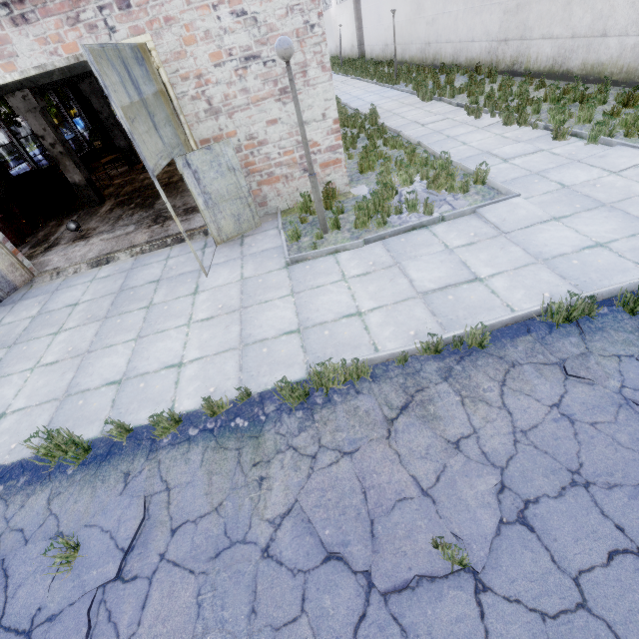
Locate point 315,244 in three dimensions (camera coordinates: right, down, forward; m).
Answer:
(-0.10, -1.60, 6.79)

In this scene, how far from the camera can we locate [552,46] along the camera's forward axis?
12312mm

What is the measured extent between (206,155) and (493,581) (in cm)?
783

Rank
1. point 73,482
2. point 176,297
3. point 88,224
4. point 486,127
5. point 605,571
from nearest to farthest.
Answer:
1. point 605,571
2. point 73,482
3. point 176,297
4. point 486,127
5. point 88,224

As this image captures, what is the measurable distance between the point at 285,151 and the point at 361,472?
755 cm

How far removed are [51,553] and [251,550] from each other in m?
2.22

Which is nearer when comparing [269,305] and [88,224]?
[269,305]

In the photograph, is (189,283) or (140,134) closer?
(140,134)

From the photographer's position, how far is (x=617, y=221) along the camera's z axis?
5453mm

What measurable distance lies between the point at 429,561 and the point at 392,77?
24.8m

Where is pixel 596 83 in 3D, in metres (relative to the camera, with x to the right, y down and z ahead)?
(9.63, -8.21, 11.11)

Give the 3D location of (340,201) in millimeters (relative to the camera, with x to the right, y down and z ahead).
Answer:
(572, -3151, 8508)

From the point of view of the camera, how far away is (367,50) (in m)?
31.0

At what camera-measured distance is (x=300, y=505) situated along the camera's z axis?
323 cm

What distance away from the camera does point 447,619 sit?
2424 mm

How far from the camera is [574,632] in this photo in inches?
88.4

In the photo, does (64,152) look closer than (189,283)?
No

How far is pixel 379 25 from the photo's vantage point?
26.8 m

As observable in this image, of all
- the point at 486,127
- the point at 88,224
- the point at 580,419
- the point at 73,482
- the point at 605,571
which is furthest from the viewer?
the point at 88,224

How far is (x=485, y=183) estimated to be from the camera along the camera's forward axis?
7324 millimetres

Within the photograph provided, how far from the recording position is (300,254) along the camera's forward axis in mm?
6637

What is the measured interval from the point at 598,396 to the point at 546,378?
0.47 meters

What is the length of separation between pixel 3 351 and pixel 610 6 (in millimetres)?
19187
